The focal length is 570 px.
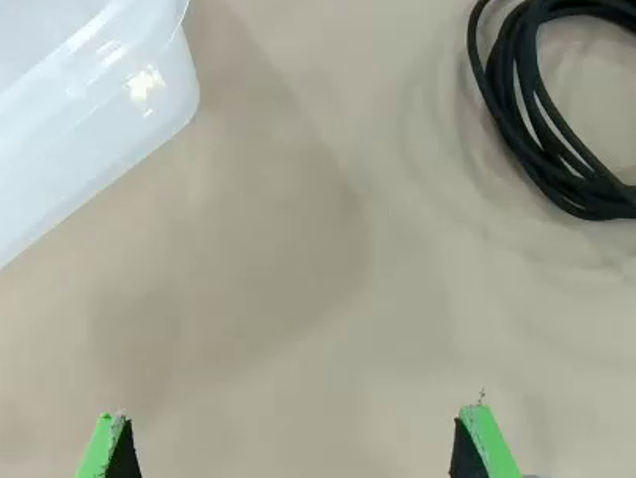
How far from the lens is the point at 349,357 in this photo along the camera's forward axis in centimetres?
23.7

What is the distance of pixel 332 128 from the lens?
0.25 metres

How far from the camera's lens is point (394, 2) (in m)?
0.26

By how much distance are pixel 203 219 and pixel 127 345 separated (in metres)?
0.07

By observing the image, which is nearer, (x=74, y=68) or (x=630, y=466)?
(x=74, y=68)

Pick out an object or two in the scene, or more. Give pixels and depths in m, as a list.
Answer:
- tan table (313, 283): 0.243 m

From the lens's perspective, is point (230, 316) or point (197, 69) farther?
point (197, 69)

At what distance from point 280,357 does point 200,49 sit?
15.2cm

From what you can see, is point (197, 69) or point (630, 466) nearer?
point (630, 466)

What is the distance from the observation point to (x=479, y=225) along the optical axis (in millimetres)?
242

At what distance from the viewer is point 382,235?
0.803 ft

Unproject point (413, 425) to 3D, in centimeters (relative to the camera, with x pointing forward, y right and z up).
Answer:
(23.0, 4.1, -7.8)

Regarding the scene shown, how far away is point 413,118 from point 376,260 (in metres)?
0.07

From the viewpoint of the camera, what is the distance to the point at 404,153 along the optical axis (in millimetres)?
250

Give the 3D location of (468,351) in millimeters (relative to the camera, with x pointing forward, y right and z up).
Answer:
(234, 64, -47)

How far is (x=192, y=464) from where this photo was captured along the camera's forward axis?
0.23 m

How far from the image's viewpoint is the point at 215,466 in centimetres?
23.2

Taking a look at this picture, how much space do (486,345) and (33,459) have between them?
0.22 meters
